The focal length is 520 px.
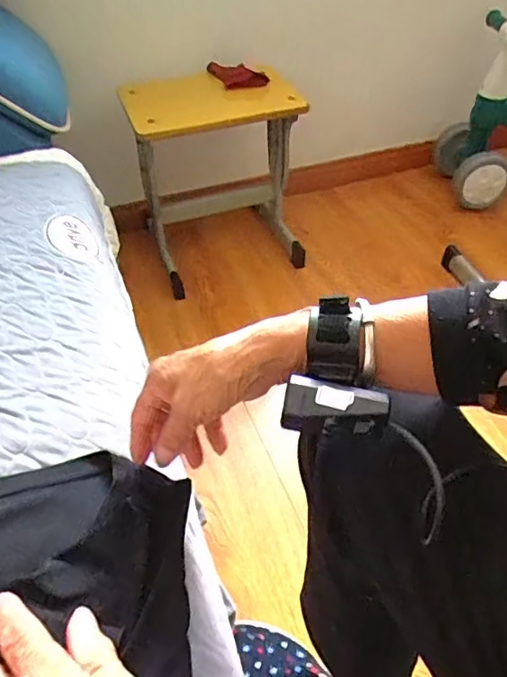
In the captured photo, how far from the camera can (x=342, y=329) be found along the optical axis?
356 millimetres

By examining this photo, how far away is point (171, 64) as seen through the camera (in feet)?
5.164

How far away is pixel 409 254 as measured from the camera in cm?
139.7

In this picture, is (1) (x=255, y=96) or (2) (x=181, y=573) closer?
(2) (x=181, y=573)

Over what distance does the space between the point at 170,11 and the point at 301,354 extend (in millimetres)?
1336

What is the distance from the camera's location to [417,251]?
4.635 ft

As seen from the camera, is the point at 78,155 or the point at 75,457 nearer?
the point at 75,457

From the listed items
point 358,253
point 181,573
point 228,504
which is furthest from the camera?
point 358,253

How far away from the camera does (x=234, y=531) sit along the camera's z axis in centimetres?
81.1

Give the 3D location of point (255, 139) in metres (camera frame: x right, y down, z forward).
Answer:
(0.005, -0.451, 1.185)

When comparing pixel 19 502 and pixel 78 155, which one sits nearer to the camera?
pixel 19 502

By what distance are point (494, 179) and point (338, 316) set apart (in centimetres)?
115.4

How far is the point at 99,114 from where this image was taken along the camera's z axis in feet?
5.730

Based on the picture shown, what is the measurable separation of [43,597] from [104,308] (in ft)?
1.089

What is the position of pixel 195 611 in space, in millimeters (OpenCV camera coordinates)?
(-42, 200, 383)

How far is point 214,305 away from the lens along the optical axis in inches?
50.07

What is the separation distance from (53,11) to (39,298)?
1249 mm

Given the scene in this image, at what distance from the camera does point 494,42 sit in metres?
1.371

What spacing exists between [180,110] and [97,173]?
0.890 m

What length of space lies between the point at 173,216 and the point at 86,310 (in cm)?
70.1

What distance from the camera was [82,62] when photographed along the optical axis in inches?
63.21

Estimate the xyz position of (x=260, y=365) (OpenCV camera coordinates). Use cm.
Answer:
(0.5, 1.9, 35.8)

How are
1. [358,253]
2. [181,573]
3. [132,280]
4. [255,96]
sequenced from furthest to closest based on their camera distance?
[358,253]
[132,280]
[255,96]
[181,573]
